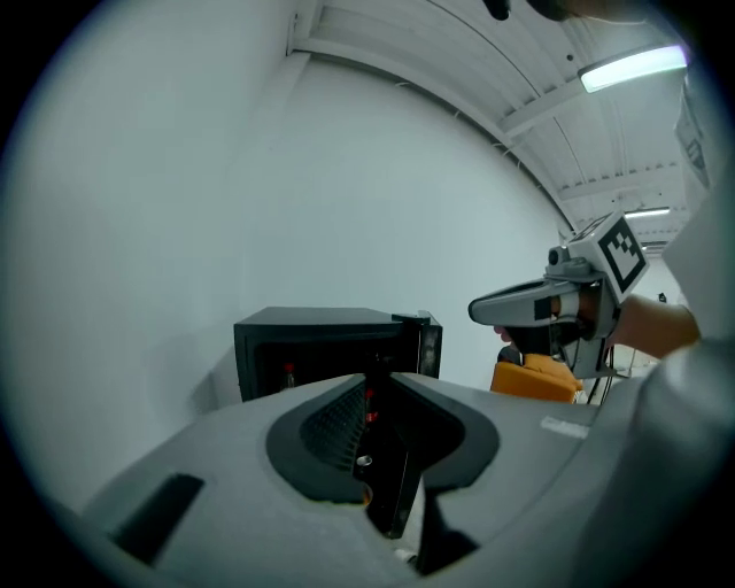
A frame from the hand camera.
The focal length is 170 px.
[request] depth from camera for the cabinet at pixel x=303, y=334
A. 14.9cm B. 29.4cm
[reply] B
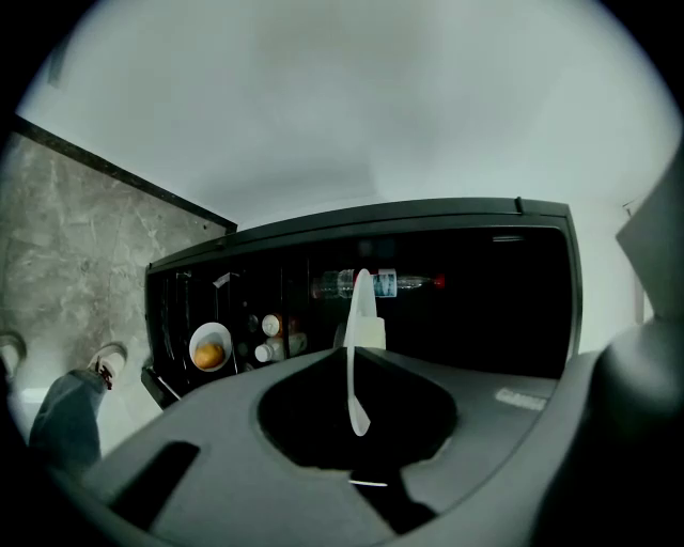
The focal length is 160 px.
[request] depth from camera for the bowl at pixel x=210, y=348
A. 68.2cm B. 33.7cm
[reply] B
